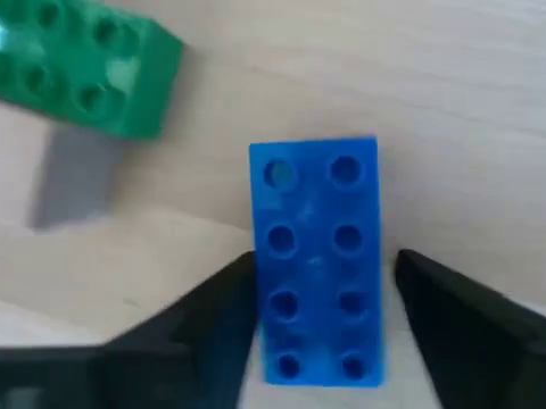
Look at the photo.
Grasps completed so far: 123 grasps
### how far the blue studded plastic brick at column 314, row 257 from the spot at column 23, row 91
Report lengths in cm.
roughly 8.9cm

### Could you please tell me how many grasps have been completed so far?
123 grasps

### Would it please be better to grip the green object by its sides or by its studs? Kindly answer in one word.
Sides

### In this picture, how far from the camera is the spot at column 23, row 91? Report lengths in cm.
roughly 10.3cm

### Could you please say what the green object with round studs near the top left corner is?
A toy building brick

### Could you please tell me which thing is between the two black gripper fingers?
The blue studded one

